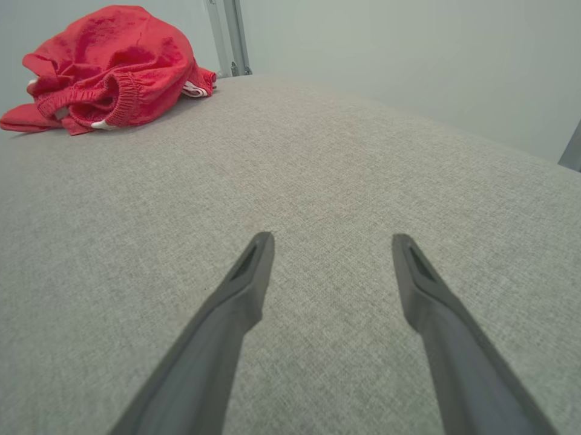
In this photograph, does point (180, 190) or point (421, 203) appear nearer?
point (421, 203)

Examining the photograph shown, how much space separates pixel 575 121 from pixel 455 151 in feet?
1.17

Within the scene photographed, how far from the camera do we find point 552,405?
0.10 metres

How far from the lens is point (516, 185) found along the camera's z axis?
0.20 meters

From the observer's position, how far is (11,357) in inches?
6.07

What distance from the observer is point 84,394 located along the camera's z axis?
133mm

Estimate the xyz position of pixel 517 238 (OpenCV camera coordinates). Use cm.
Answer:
(13.2, 1.2, 16.0)

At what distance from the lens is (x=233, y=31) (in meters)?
0.99

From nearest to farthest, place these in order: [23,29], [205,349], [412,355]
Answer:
[205,349] → [412,355] → [23,29]

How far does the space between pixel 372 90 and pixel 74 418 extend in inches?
29.29

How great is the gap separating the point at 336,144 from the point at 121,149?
0.21m

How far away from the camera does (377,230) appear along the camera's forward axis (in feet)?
0.58

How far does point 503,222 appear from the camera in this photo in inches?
6.75

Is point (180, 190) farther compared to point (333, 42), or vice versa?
point (333, 42)

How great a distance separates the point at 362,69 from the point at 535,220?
2.061 feet

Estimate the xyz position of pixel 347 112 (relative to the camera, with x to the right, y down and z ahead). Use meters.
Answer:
(0.064, -0.117, 0.329)

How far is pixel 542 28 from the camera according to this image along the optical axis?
39.6 cm

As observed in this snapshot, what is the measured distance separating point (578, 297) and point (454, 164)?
130 millimetres

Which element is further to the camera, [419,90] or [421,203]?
[419,90]

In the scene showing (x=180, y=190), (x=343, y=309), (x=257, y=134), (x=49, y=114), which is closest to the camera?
(x=343, y=309)

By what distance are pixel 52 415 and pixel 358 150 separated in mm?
245

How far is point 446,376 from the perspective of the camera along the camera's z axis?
6.2 centimetres

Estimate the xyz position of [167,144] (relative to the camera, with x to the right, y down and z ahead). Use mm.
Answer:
(-117, -71, 299)
